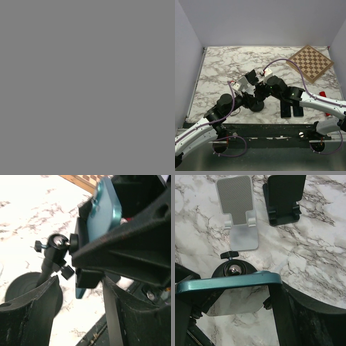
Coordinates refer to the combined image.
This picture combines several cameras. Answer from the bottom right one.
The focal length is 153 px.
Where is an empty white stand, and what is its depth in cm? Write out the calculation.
Location: (237, 207)
Endpoints: (232, 176), (243, 250)
Size in the image = √((243 - 232)² + (250 - 176)²) = 75 px
True size ≈ 15.7 cm
Distance from the camera = focal length × true size / size in the image = 153 × 15.7 / 75 = 32.0 cm
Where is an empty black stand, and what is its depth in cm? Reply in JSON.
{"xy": [284, 195], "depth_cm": 30.2}
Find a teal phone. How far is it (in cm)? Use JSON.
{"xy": [230, 283], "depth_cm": 9.7}
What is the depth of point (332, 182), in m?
0.361
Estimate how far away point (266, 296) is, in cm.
14.3
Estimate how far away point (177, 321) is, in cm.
10.4
